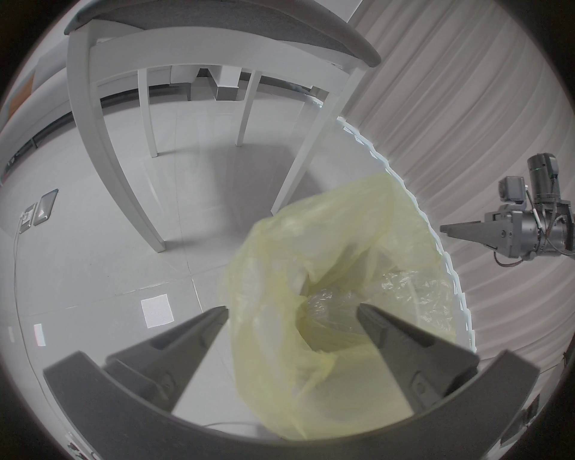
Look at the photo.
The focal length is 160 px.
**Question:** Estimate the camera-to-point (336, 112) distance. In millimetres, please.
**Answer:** 218 mm

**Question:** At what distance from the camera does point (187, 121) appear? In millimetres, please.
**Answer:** 564 mm

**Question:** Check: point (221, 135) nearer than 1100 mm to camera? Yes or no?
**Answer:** yes

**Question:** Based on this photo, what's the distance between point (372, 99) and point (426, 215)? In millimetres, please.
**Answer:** 1143 mm

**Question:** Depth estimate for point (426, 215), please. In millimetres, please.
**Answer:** 1002 mm

